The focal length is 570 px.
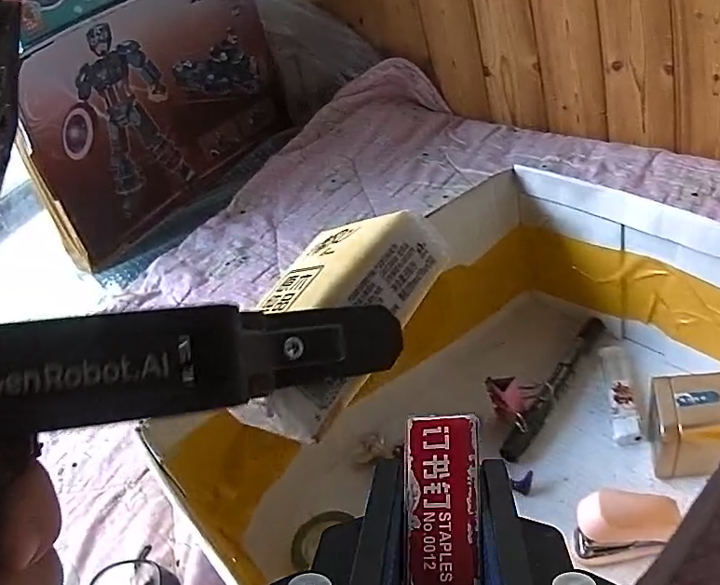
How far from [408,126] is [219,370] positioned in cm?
75.7

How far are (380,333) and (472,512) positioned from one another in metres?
0.07

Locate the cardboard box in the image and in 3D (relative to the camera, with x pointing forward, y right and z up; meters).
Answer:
(671, 247), at (0.312, 0.188, 0.030)

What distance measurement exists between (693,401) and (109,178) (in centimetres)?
75.8

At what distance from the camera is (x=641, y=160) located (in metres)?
0.59

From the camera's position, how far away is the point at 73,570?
1.169 ft

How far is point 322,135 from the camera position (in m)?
0.81

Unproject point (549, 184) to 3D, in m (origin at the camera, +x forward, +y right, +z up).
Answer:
(0.370, 0.127, 0.074)

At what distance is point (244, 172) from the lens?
0.87m

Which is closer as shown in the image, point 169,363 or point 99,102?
point 169,363

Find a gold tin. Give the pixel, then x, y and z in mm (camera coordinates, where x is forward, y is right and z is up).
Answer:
(694, 423), at (264, 178, -69)

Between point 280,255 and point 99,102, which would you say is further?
point 99,102

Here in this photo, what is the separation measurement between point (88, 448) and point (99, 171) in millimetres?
431

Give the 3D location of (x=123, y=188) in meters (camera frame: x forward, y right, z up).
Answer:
(0.776, -0.346, 0.152)

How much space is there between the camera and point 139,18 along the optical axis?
717 mm

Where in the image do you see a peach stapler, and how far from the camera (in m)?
(625, 521), 0.244 m

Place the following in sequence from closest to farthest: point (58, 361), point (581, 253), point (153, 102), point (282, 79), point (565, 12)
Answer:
1. point (58, 361)
2. point (581, 253)
3. point (565, 12)
4. point (153, 102)
5. point (282, 79)

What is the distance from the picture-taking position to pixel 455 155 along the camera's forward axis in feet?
2.35

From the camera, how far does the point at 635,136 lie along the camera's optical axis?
2.057ft

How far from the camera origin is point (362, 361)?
15.1cm
